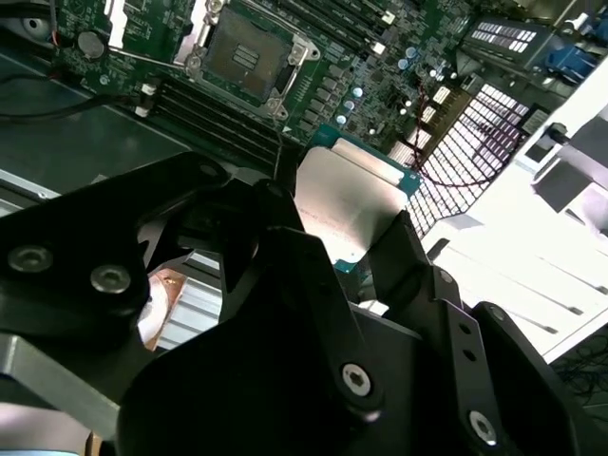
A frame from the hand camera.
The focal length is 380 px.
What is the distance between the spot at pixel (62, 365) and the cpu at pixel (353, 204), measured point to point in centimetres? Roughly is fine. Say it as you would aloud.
Eleven centimetres
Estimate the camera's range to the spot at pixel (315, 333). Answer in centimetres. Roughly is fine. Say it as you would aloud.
Seven centimetres
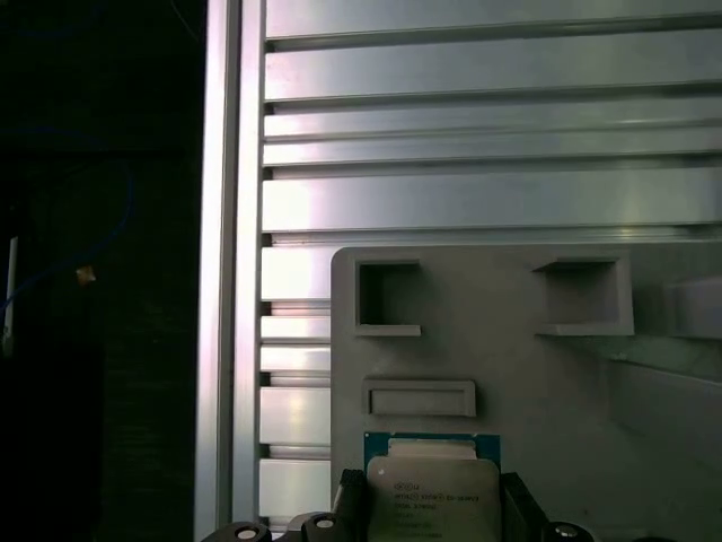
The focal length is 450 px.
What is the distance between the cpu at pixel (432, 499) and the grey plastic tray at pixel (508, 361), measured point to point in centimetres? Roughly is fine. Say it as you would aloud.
Eleven centimetres
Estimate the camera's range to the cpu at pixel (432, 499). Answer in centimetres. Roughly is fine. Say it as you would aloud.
Fourteen centimetres
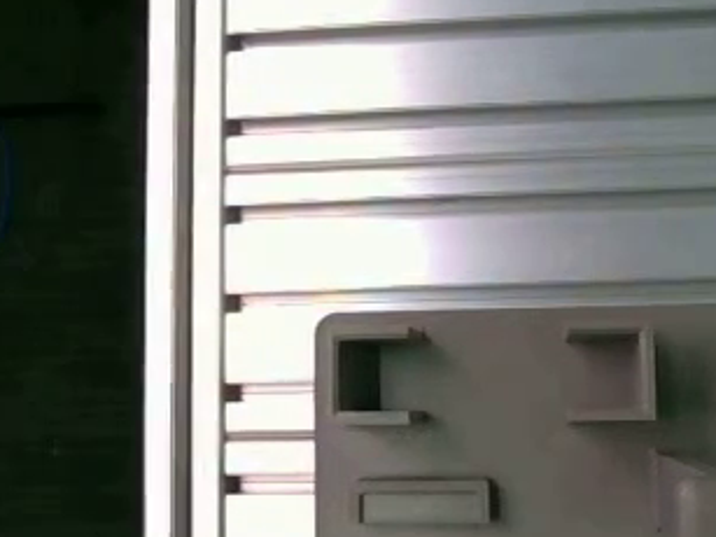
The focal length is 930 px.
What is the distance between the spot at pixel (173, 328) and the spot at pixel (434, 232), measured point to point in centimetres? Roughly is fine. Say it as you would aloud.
Twelve centimetres
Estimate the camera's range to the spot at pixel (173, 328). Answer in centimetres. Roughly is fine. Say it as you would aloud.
Forty-one centimetres
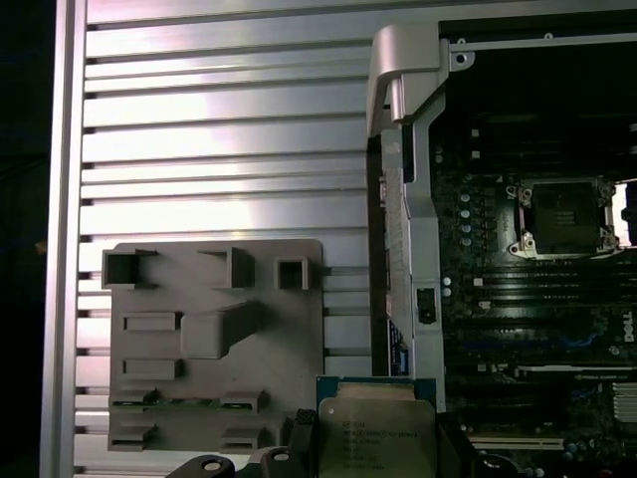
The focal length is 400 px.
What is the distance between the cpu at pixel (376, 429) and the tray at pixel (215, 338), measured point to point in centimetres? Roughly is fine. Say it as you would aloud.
Fourteen centimetres
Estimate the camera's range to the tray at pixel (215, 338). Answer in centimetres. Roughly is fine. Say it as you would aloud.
Twenty-five centimetres
